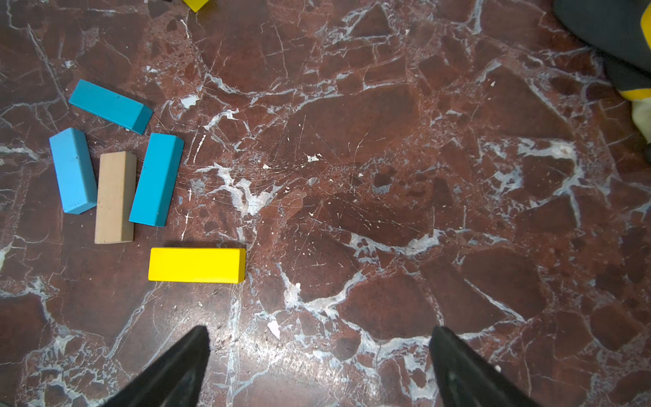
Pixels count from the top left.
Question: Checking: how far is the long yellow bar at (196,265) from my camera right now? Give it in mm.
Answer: 220 millimetres

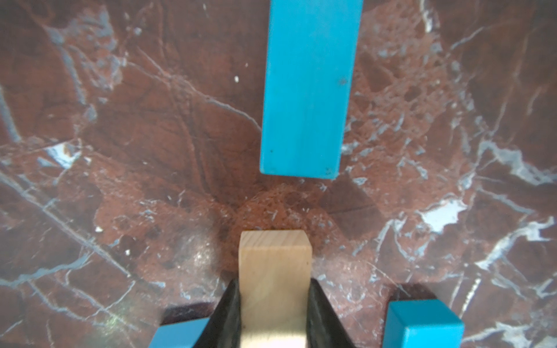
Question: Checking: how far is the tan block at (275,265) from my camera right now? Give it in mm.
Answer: 79 millimetres

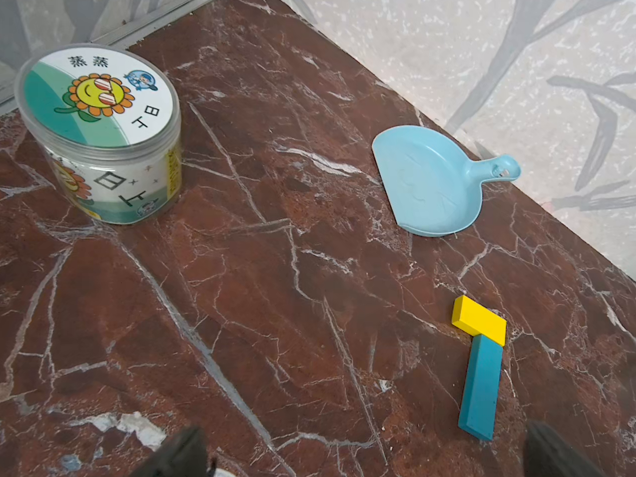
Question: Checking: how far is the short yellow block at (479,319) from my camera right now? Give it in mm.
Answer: 338 millimetres

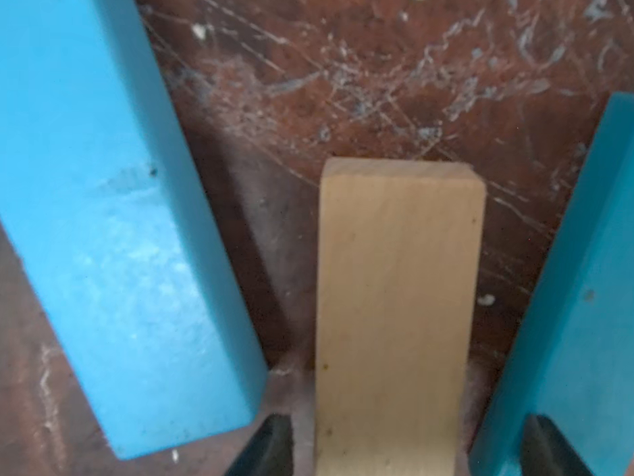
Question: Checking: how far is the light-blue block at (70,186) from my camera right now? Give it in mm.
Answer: 86 millimetres

